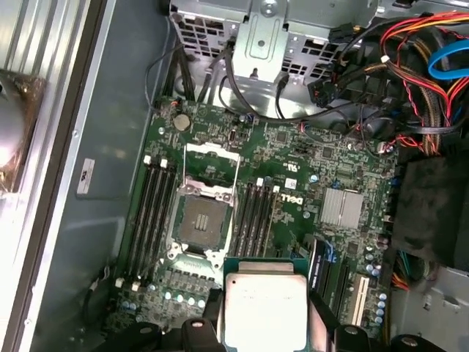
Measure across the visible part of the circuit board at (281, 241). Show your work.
True span ≈ 30.9 cm
Edge pixels: (129, 213), (381, 260)
Apparent span = √((381 - 129)² + (260 - 213)²) = 256 px
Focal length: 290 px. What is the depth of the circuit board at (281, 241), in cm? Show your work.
Distance from the camera = focal length × true span / apparent span = 290 × 30.9 / 256 = 35.0 cm
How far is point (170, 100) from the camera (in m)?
0.360
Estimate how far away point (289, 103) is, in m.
0.367
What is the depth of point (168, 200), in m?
0.350
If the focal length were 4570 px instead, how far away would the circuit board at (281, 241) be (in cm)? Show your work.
Distance from the camera = focal length × true span / apparent span = 4570 × 30.9 / 256 = 551.6 cm
